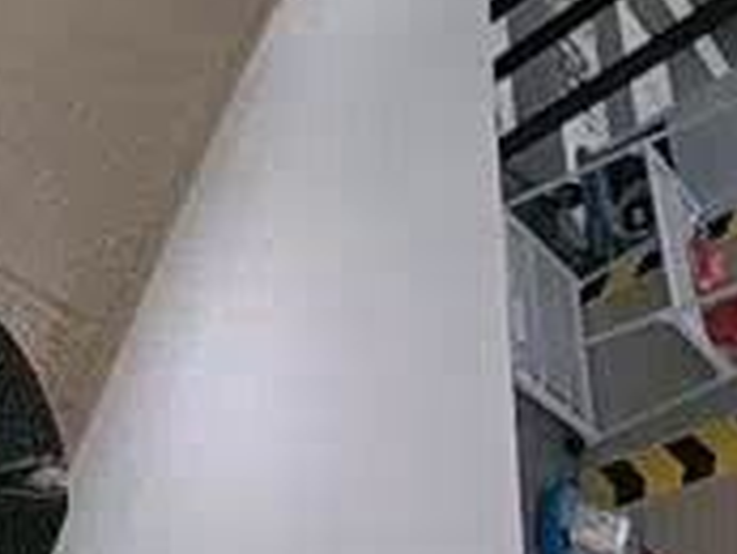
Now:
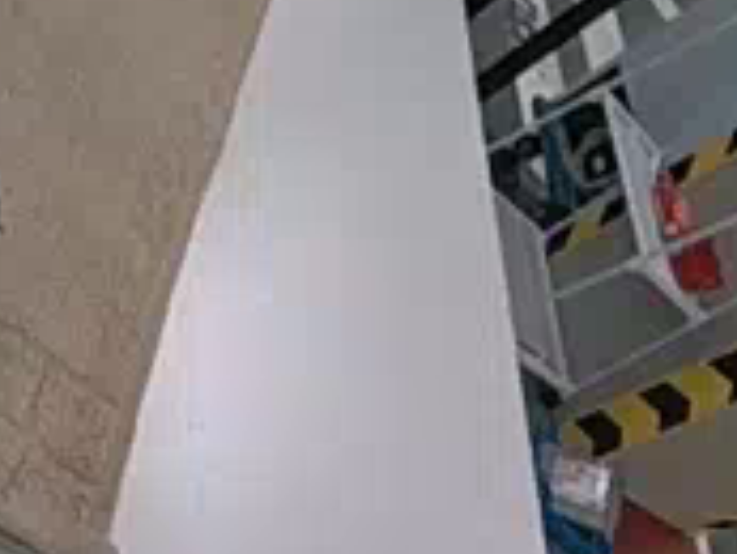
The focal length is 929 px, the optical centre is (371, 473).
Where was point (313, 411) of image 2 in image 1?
[294, 416]
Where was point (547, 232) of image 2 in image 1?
[583, 280]
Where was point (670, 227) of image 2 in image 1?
[705, 281]
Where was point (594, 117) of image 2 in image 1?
[635, 169]
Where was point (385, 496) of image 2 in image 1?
[361, 506]
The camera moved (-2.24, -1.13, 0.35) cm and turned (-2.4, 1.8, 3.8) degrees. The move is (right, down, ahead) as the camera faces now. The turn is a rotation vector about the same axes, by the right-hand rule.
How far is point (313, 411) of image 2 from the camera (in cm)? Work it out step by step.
In image 1: (294, 416)
Lens distortion: small
With the camera's turn undone = (294, 416) rotated by (2.4, -1.8, -3.8) degrees = (259, 383)
Parallax in x = 259 - 313 = -54 px
Pixels from centre = 259 - 371 = -112 px
Depth = (focal length × move right - pixels from centre × move ahead) / parallax = (929 × (-2.24) - (-112) × 0.35) / (-54) = (-2080.96 - (-39.2)) / (-54) = -2041.76 / (-54) = 37.8 cm
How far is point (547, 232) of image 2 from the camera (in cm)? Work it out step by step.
In image 1: (583, 280)
Lens distortion: small
With the camera's turn undone = (583, 280) rotated by (2.4, -1.8, -3.8) degrees = (540, 228)
Parallax in x = 540 - 547 = -7 px, too small to triangulate
Estimated depth ≈ 271.5 cm
